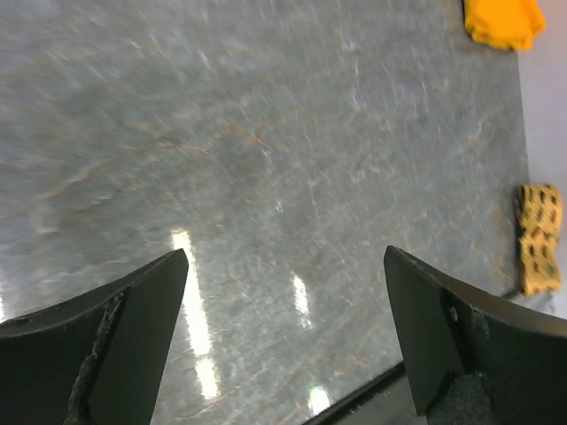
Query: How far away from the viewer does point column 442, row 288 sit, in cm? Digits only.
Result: 9.8
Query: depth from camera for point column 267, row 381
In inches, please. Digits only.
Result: 13.3
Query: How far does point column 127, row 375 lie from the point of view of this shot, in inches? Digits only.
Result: 3.7
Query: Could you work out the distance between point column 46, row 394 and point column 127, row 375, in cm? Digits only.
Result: 3.3
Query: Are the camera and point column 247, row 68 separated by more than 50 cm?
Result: no
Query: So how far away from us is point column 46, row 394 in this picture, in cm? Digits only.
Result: 6.4
